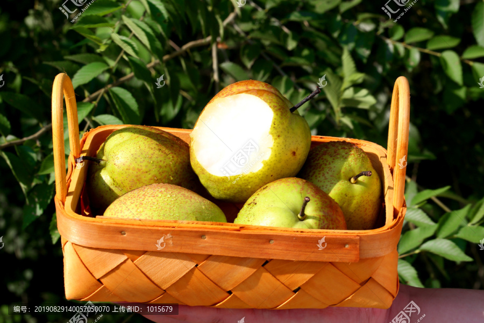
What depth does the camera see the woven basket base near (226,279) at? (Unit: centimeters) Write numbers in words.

Forty-one centimetres

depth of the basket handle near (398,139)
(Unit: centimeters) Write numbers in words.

Forty-two centimetres

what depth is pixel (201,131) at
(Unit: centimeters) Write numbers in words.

Forty-eight centimetres

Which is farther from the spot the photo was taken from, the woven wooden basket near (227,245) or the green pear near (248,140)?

The green pear

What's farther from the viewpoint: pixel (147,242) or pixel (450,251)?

Pixel (450,251)

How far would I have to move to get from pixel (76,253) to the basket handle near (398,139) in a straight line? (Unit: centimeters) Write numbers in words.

Twenty-three centimetres

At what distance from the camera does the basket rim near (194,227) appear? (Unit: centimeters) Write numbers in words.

Forty centimetres

